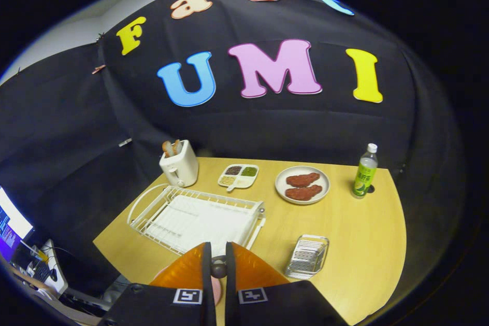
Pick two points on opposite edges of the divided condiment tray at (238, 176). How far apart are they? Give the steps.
Real size ≈ 15.8 cm
Opposite edges: (219, 177), (256, 177)
Size in pixels = 256 - 219 = 37 px
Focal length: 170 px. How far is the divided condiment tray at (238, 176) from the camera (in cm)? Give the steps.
Distance = focal length × real size / size in pixels = 170 × 15.8 / 37 = 72.6 cm
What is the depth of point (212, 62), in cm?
60.8
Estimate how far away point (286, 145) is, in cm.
75.6
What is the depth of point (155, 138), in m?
1.054
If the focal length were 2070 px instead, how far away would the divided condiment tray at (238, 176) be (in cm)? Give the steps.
Distance = focal length × real size / size in pixels = 2070 × 15.8 / 37 = 883.9 cm
